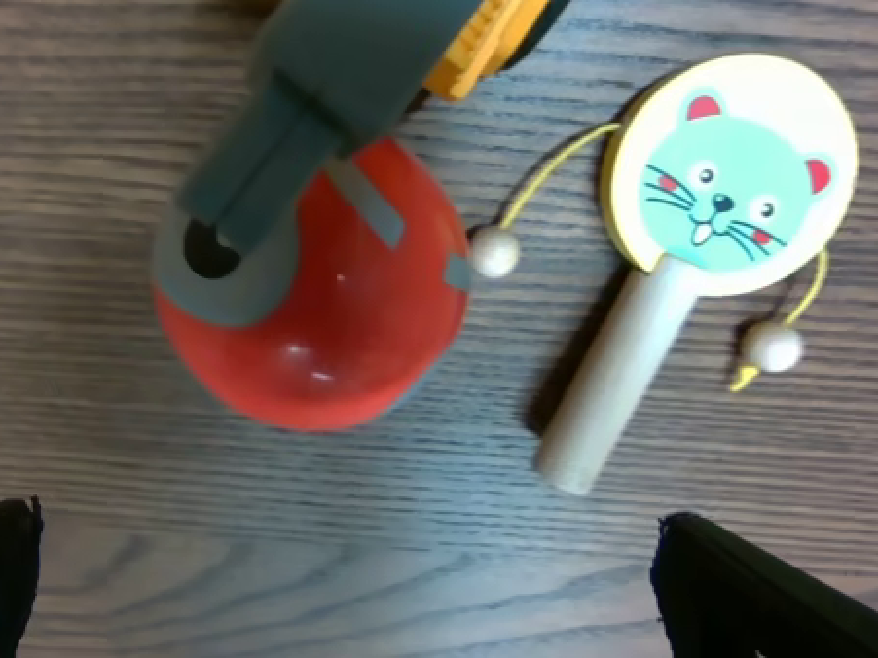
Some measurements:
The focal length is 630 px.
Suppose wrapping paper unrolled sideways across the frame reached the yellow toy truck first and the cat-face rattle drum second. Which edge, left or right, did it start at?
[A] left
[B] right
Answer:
A
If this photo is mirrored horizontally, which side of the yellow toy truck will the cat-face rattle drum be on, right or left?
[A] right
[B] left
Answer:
B
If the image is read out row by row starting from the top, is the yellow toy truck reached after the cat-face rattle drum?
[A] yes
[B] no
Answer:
B
